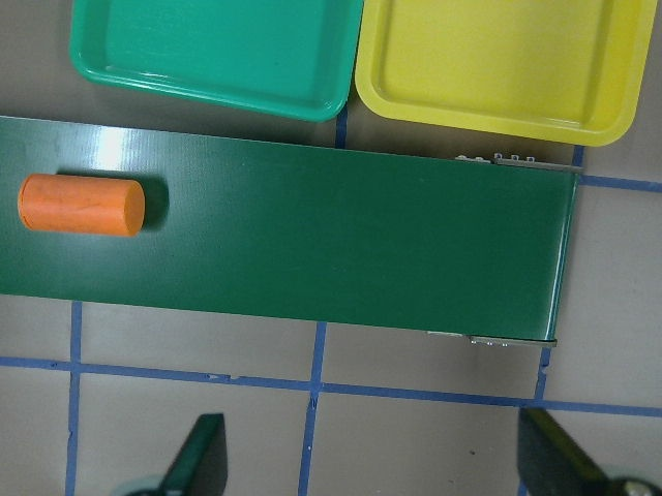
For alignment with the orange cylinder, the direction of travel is left.
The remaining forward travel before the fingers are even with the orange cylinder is 22.3 centimetres.
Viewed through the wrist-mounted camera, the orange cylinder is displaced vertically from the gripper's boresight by 6.8 centimetres up.
